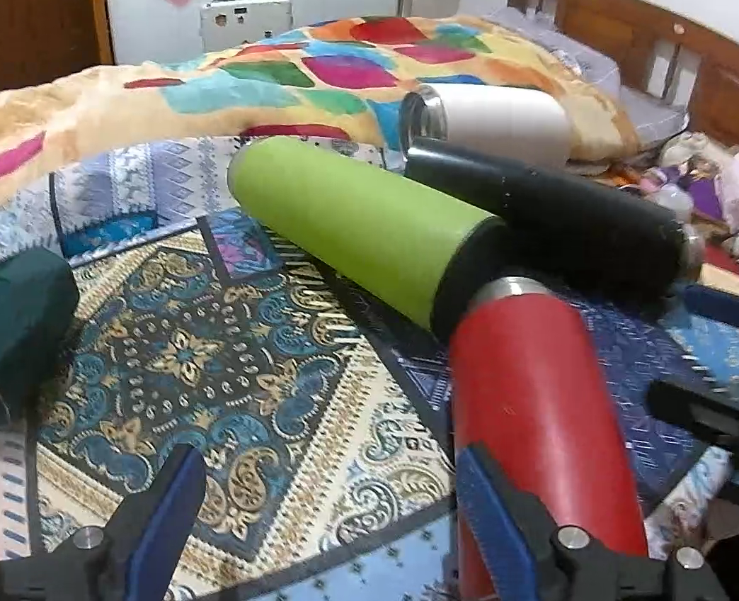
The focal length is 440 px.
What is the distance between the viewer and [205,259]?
261 mm

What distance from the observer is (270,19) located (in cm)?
141.0

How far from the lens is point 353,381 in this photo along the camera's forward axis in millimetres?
195

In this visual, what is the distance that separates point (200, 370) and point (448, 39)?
1.06m

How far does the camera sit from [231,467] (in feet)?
0.52

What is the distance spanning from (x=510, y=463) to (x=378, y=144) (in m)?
0.55

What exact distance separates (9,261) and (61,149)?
31.9cm

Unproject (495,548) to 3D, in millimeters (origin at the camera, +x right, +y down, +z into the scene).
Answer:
(27, 50, 77)

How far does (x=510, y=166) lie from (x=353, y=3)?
2.13 m

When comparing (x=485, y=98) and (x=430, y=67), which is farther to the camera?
(x=430, y=67)

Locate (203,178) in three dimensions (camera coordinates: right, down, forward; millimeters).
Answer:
(-181, -138, 447)

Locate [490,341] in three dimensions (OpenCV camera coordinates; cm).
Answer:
(4.2, 1.3, 14.6)

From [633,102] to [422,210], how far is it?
50.28 inches

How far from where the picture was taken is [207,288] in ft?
0.79

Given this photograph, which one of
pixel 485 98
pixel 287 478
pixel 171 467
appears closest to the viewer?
pixel 171 467

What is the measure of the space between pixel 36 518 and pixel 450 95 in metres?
0.36

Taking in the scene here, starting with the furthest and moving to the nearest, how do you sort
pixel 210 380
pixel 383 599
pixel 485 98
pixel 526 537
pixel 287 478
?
pixel 485 98 → pixel 210 380 → pixel 287 478 → pixel 383 599 → pixel 526 537

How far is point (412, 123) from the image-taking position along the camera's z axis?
325 millimetres

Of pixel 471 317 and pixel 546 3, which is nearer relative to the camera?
pixel 471 317

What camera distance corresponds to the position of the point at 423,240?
0.605 feet

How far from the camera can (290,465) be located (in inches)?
6.33

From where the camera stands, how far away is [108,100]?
0.46 metres

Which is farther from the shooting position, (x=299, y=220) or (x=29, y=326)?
(x=299, y=220)
